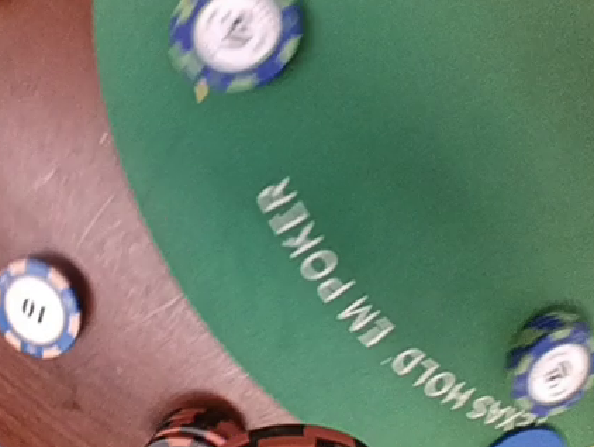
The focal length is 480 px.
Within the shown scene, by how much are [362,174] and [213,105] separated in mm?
57

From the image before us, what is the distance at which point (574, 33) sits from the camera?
0.155 m

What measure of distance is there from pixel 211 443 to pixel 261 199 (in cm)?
9.3

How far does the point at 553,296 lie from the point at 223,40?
0.159m

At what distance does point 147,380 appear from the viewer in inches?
7.10

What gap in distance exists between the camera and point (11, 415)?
18.4cm

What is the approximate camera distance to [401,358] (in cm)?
17.7

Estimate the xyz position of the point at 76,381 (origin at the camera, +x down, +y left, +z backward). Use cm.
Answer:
(6.7, 9.3, -18.1)

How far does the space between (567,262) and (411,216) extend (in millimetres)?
71

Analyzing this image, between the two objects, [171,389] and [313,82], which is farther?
[171,389]

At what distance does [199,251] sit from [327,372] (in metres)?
0.067

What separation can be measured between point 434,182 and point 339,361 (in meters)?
0.075

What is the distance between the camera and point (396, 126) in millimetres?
162

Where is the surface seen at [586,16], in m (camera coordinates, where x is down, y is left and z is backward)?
(-0.082, -0.115, -0.154)

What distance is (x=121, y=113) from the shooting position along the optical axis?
0.160 metres

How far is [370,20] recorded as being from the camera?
15.5 centimetres

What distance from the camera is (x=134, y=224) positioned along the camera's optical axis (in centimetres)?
16.9

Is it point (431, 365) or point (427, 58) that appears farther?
point (431, 365)

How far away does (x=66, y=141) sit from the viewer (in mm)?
163

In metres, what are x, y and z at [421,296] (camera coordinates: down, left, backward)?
(0.027, -0.046, -0.173)

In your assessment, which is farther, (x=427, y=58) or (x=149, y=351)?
(x=149, y=351)
